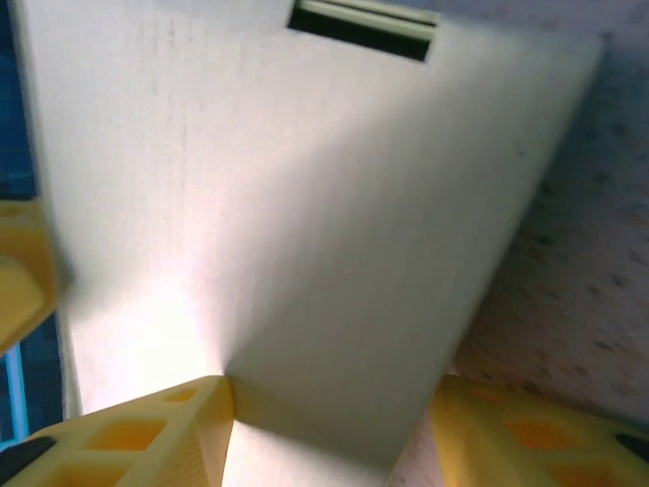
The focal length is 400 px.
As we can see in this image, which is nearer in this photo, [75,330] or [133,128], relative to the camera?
[133,128]

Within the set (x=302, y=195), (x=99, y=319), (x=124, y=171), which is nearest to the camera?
(x=302, y=195)

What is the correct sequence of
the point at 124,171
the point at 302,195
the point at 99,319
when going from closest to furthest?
the point at 302,195
the point at 124,171
the point at 99,319

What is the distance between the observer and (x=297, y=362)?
0.073 m

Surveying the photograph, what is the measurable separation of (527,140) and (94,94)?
3.22 inches

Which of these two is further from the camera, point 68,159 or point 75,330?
point 75,330

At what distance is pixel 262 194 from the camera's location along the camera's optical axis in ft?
0.216

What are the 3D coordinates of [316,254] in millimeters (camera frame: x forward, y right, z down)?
(63, -1, 1)

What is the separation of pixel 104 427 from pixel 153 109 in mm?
58

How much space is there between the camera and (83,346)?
0.378ft

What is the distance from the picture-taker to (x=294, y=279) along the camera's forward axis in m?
0.068

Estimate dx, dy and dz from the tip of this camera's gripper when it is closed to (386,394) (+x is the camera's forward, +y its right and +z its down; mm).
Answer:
(-25, 9, -9)

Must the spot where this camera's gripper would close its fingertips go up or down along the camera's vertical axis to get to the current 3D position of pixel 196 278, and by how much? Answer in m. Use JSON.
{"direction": "up", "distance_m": 0.028}

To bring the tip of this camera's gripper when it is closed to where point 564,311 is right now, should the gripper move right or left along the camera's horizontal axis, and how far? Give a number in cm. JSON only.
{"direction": "right", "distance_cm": 4.5}

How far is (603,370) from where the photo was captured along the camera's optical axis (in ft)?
0.235

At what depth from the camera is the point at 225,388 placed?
89 mm

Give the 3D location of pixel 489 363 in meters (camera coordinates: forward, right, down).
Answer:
(0.093, 0.038, 0.027)

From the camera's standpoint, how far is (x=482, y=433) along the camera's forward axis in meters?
0.065

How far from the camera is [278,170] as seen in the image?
62 millimetres

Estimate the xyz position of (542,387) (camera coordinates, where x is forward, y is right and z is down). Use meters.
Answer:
(0.082, 0.045, 0.029)

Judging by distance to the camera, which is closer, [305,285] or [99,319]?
[305,285]

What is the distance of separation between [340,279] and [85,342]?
0.092 meters

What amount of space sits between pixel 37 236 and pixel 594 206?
0.140 meters

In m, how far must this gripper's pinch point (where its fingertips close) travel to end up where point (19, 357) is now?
0.714

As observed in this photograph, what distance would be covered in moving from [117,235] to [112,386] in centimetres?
5.3

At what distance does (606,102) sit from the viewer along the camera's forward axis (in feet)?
0.224
